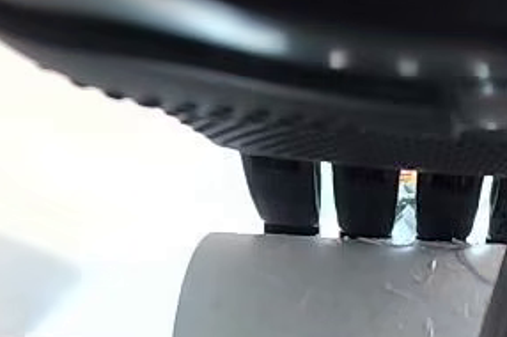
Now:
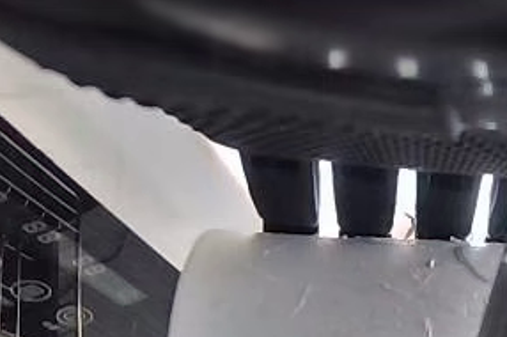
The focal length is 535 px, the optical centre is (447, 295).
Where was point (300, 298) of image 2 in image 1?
moved
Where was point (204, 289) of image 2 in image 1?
moved
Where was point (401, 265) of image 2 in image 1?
moved
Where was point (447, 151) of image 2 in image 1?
on the gripper
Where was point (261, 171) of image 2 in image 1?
on the gripper
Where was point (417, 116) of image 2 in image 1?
on the gripper
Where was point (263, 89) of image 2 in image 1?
on the gripper
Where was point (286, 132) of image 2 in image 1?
on the gripper
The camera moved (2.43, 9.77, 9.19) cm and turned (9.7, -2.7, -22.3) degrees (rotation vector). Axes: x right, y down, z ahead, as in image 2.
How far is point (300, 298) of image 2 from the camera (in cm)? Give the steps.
Match in image 1: it moved, so can't triangulate
Depth by eye: about 10.5 cm
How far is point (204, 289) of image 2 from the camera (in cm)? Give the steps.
Match in image 1: it moved, so can't triangulate
Depth by eye: about 10.1 cm
